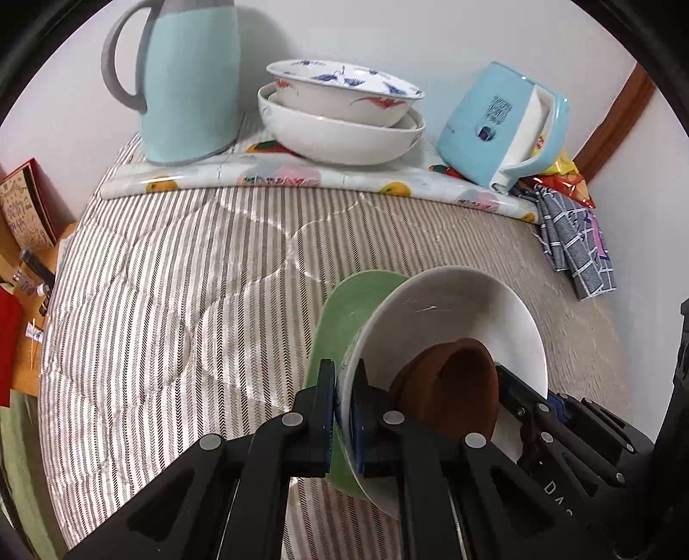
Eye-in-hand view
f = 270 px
Along the camera's viewing axis, the green plate at pixel x=344, y=318 is 14.8 cm out.
The depth of the white bowl at pixel x=456, y=310 is 13.8 cm.
Of the pair the blue kettle at pixel x=504, y=125 and the small brown dish at pixel x=456, y=387, the one farther out is the blue kettle.
The Euclidean distance from the fruit-print mat at pixel x=275, y=176 to the green plate at pixel x=344, y=318 measures 16.7 cm.
Going straight from point x=282, y=320 to point x=142, y=334 covers 11.2 cm.
